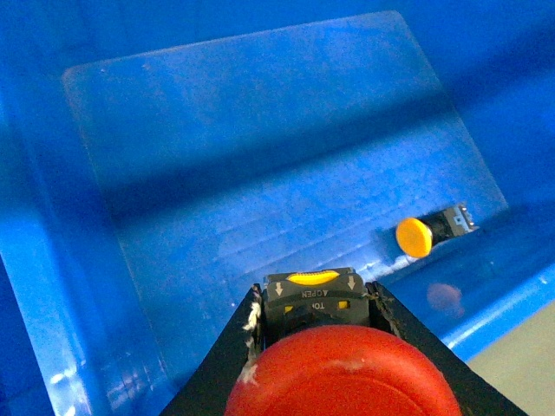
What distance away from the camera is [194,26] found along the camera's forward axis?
32.4 centimetres

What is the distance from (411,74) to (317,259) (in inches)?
10.26

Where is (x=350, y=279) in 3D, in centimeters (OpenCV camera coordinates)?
(1.7, 1.6, 9.1)

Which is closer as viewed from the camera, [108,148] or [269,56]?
[108,148]

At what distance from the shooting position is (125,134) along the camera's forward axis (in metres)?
0.305

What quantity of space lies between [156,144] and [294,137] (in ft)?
0.433

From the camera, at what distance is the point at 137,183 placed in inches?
11.77

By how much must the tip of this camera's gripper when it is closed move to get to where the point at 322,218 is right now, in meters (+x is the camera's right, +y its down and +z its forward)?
(0.026, -0.022, 0.240)

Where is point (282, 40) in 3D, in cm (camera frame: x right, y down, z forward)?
(-0.4, -19.2, 37.6)

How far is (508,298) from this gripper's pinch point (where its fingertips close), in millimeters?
142

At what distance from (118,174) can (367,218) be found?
0.234 metres

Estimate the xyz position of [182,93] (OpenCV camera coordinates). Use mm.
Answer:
(-97, -118, 329)

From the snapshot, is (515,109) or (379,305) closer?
(379,305)

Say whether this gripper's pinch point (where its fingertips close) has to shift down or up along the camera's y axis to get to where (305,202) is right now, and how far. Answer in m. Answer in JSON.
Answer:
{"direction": "up", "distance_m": 0.038}

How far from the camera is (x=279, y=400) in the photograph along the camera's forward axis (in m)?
0.056

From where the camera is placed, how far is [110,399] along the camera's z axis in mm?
127

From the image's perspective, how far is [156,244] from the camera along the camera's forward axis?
29.0 cm

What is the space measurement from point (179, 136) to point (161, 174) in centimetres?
4.1

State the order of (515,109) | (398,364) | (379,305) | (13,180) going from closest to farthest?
1. (398,364)
2. (379,305)
3. (13,180)
4. (515,109)

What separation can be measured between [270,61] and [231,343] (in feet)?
1.148

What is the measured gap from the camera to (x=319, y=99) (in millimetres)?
374

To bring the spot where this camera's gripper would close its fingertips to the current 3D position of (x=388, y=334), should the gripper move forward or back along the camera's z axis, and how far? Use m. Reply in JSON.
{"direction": "back", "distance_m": 0.030}

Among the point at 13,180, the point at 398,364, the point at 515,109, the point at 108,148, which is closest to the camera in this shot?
the point at 398,364

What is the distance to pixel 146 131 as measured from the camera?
1.023 ft

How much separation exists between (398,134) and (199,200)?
0.763ft

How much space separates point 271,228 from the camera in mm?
323
